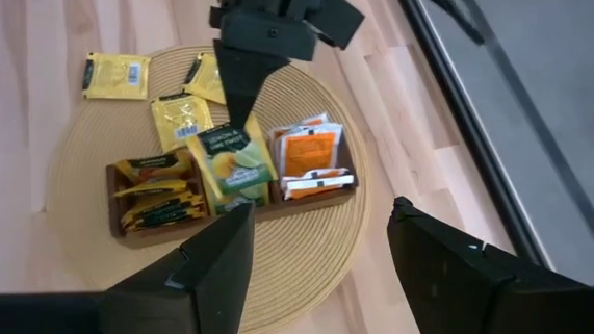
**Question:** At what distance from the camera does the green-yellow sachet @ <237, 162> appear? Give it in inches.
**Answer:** 12in

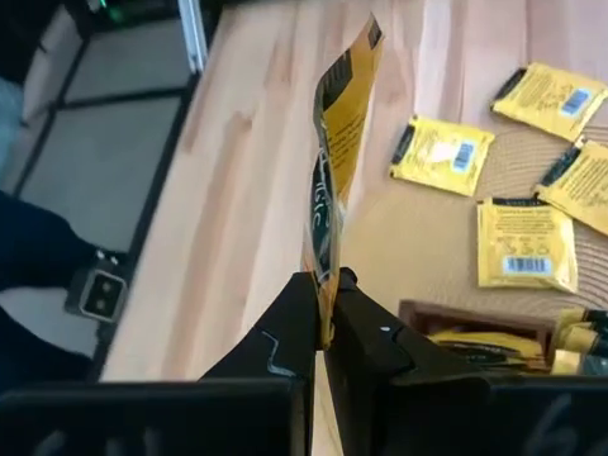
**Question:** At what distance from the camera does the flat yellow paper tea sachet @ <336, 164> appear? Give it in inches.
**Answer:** 3in

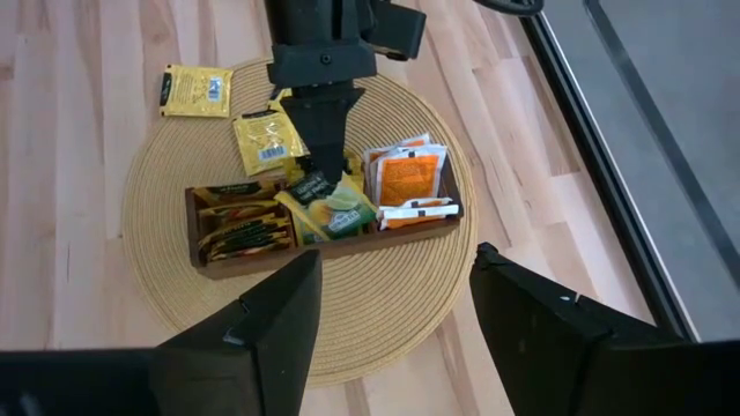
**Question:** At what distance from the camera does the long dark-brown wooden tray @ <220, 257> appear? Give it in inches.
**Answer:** 13in

